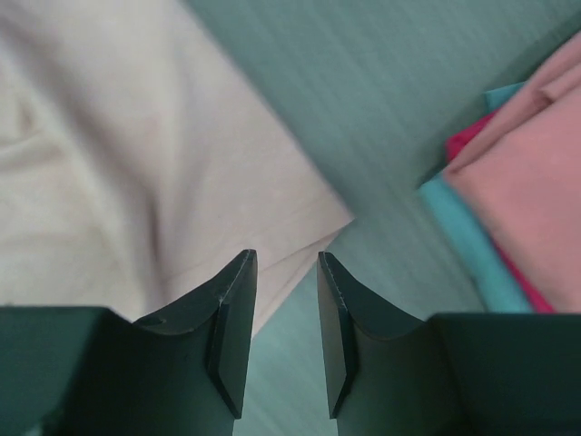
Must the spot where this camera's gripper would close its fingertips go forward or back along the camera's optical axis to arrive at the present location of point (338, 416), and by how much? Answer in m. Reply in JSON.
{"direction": "back", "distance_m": 0.061}

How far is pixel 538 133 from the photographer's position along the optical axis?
0.704 feet

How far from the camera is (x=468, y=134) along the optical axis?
251mm

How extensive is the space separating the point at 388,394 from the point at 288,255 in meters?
0.209

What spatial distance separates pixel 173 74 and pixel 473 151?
7.98 inches

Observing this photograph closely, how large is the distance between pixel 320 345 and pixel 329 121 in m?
0.170

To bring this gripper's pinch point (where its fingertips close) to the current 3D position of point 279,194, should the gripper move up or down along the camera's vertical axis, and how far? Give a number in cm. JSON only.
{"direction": "up", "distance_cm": 3.4}

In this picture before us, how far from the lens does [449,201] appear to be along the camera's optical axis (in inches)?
9.91

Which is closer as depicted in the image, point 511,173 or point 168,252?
point 511,173

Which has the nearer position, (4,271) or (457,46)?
(4,271)

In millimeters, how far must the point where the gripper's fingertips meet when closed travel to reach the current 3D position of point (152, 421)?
102

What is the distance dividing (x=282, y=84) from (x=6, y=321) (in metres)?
0.244

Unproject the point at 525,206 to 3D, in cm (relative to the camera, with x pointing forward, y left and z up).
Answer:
(21.1, -14.0, 0.7)

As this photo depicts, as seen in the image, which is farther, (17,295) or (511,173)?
(17,295)

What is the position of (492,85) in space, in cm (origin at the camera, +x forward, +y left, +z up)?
(27.5, -15.7, 10.3)

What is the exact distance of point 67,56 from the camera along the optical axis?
23.1 cm

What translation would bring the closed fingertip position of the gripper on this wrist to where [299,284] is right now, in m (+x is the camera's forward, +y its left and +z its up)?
(0.117, -0.008, -0.032)

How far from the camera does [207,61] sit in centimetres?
23.8

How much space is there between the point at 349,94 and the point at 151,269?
0.187 metres

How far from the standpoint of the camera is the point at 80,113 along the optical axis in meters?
0.235

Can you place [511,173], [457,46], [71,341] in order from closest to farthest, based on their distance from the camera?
[71,341]
[511,173]
[457,46]

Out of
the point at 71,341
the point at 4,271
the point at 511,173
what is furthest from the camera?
the point at 4,271

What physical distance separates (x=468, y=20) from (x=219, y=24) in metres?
0.188

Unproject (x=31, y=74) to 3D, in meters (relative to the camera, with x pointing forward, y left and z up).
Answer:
(0.229, 0.170, 0.093)

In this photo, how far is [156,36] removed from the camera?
0.236m

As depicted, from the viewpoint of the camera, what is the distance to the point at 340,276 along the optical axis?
0.112m

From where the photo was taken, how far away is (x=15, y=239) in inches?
9.29
